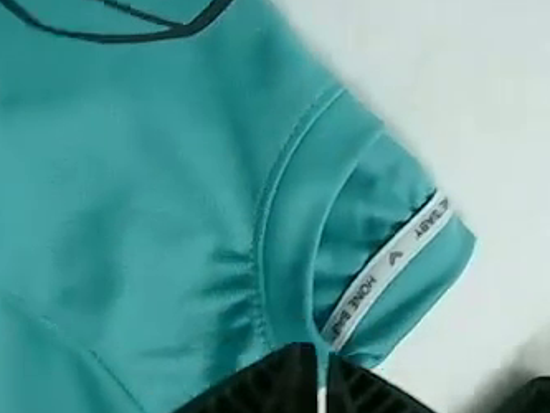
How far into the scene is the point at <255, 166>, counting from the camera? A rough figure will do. 10 in.
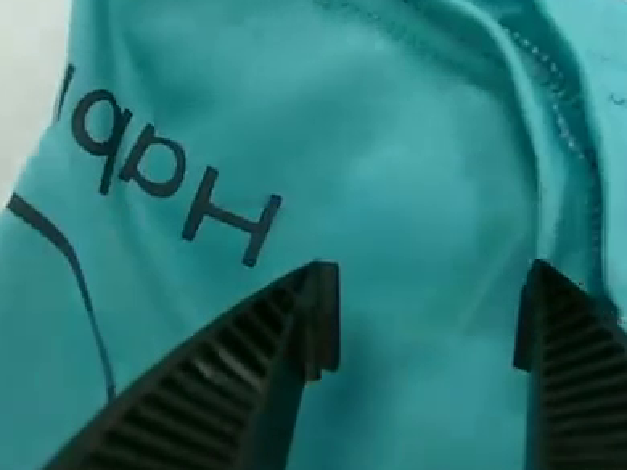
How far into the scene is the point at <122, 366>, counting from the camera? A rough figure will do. 6 in.
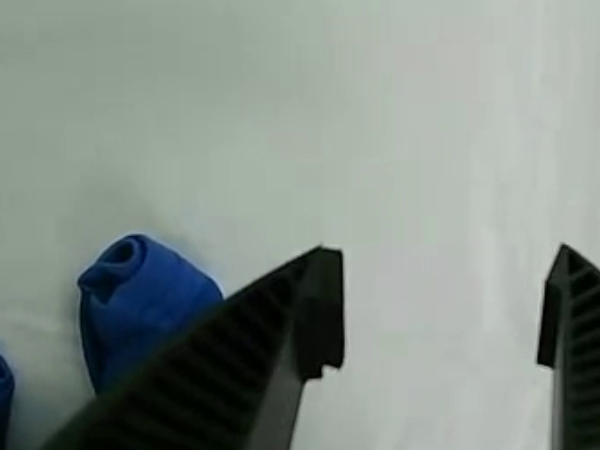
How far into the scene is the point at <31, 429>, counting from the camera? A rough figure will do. 10 in.
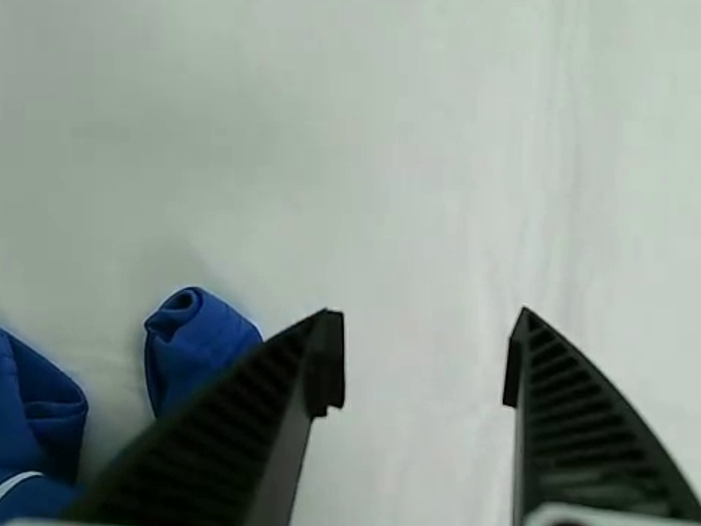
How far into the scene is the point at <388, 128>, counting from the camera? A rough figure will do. 9 in.
